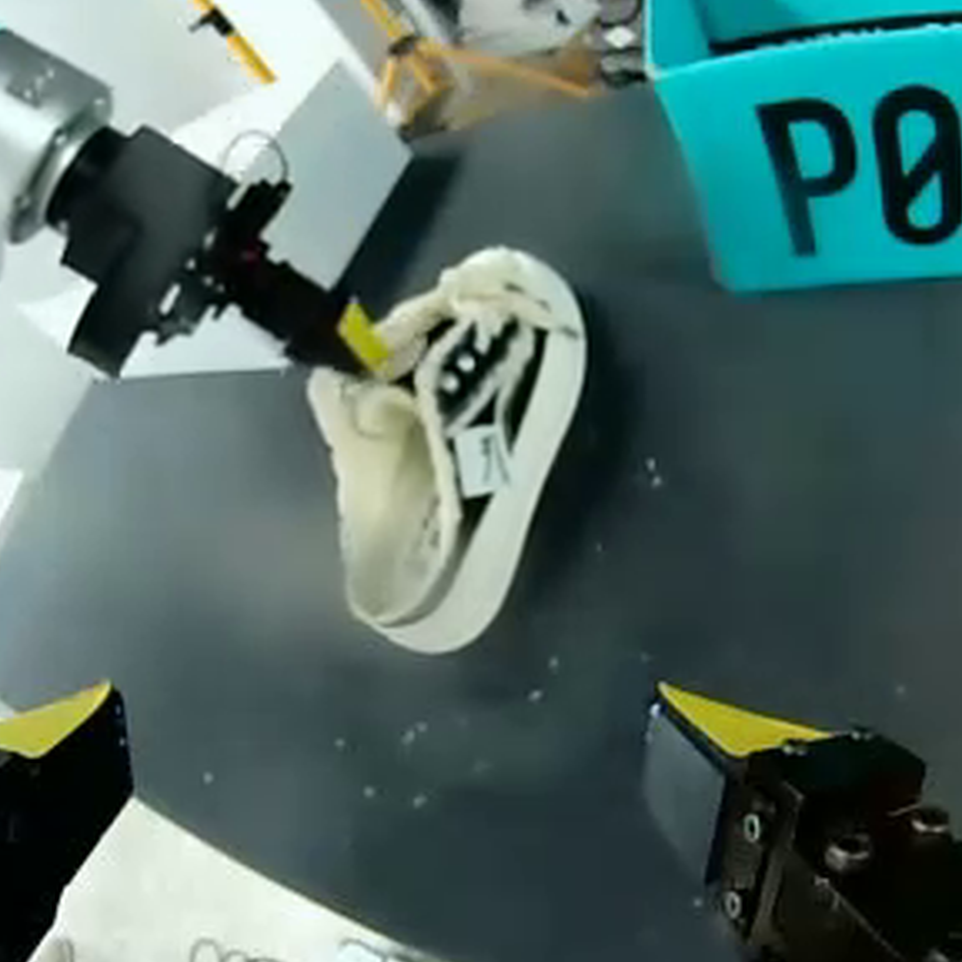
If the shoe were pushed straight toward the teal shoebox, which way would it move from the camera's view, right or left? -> right
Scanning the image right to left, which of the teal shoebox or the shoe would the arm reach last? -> the shoe
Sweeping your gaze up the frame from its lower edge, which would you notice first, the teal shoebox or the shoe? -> the shoe
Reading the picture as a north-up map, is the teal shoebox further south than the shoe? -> no
